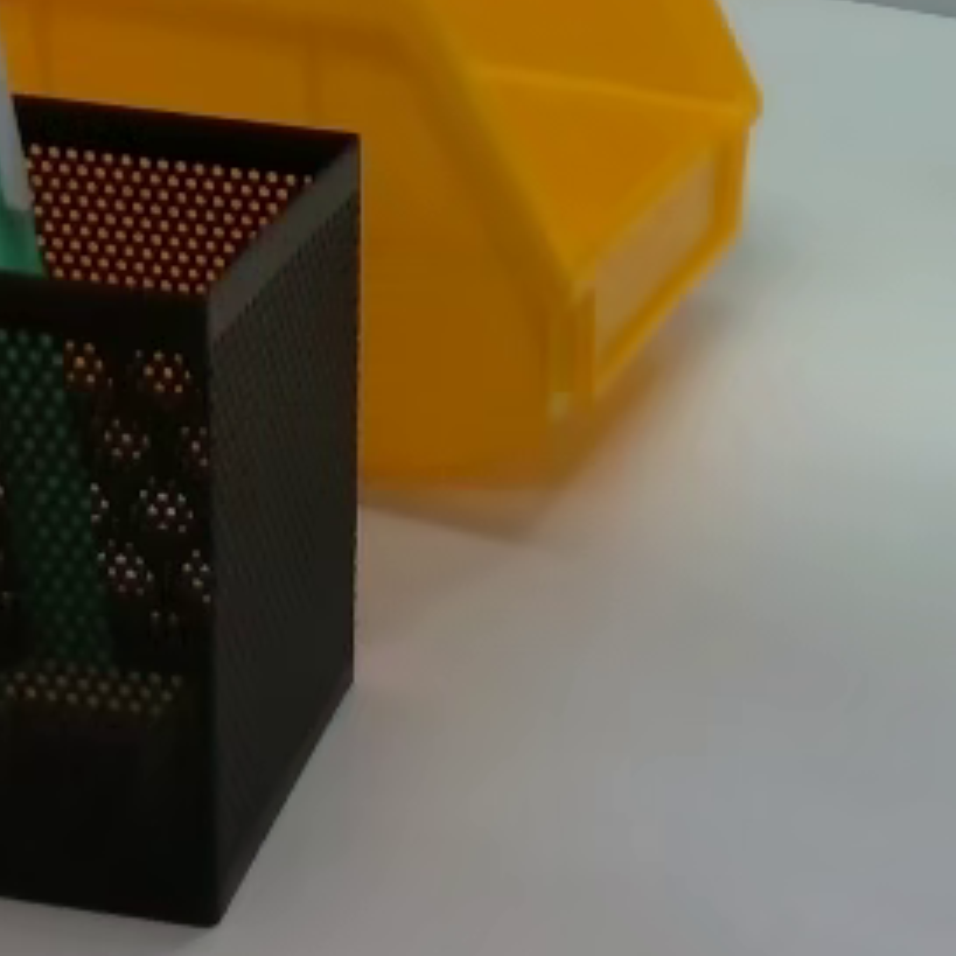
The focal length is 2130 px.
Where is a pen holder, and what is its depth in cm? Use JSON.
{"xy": [50, 523], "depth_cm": 31.8}
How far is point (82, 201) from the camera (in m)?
0.377
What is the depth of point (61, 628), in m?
0.323
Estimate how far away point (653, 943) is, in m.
0.345
